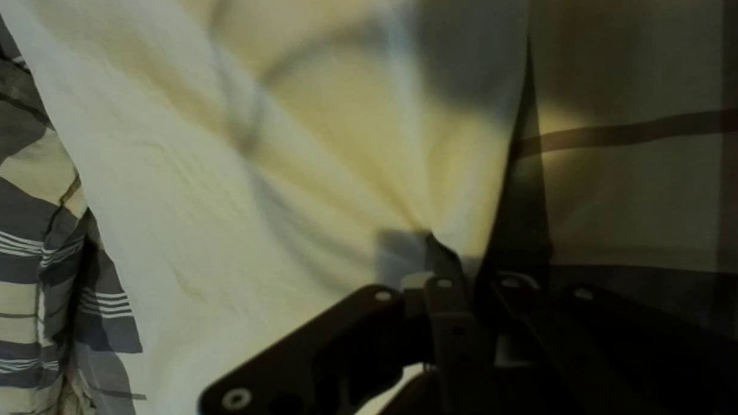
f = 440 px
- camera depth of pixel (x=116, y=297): 59.2cm
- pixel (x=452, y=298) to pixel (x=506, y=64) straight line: 9.7cm
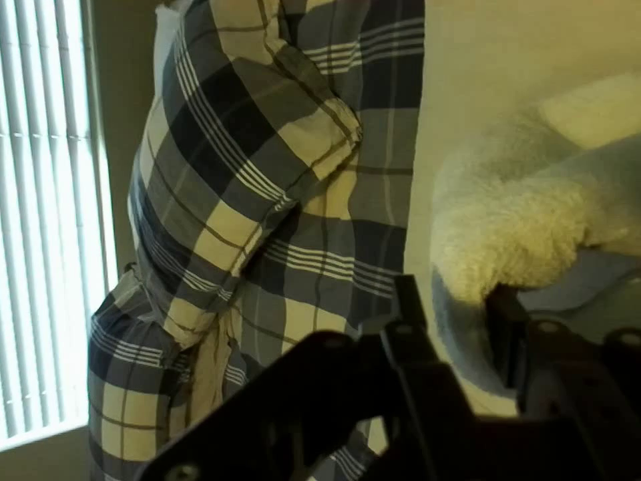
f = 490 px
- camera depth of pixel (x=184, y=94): 77.1cm
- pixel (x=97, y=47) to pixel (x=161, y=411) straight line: 103.7cm
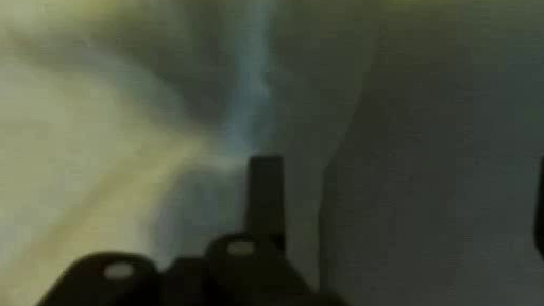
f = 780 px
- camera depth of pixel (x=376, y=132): 30.0cm
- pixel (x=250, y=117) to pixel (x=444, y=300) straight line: 12.5cm
